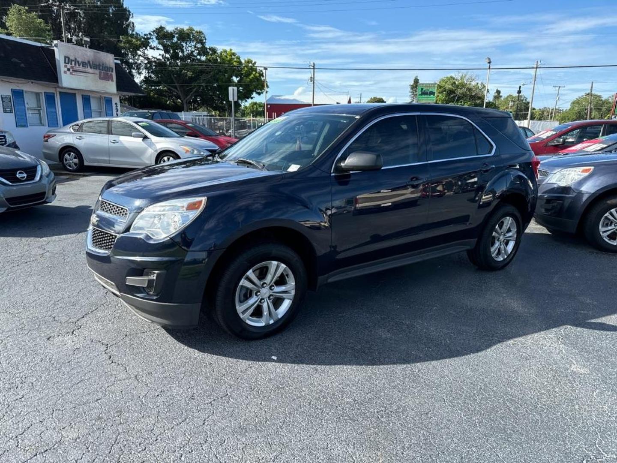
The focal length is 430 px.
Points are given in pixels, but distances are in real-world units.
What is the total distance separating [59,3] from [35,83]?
40.3 m

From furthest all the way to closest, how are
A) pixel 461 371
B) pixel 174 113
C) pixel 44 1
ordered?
1. pixel 44 1
2. pixel 174 113
3. pixel 461 371

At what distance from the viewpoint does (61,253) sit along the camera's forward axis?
5340 millimetres

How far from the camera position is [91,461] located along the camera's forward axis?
220 centimetres

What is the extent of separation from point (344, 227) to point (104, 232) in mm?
1900

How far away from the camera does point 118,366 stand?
303 cm

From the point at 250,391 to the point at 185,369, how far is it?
1.74 feet

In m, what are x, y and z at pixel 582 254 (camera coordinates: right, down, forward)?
(3.88, 0.32, 6.06)

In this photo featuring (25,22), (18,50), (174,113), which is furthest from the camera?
(25,22)

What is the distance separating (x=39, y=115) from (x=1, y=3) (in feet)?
138

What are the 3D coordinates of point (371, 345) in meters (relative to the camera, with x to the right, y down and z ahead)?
(0.50, 0.91, 3.42)

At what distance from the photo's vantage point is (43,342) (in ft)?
10.8

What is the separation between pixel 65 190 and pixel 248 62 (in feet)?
156

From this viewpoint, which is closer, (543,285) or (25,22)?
(543,285)

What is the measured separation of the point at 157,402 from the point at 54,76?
17698 mm

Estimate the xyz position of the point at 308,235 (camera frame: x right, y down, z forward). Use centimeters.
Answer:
(0, 3, 342)

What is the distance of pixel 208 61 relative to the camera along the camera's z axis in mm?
47500

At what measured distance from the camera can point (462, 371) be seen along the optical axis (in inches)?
122

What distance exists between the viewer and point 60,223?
22.1 ft

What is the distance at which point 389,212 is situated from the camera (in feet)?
12.7

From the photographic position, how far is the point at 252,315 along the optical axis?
134 inches

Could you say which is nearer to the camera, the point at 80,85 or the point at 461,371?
the point at 461,371
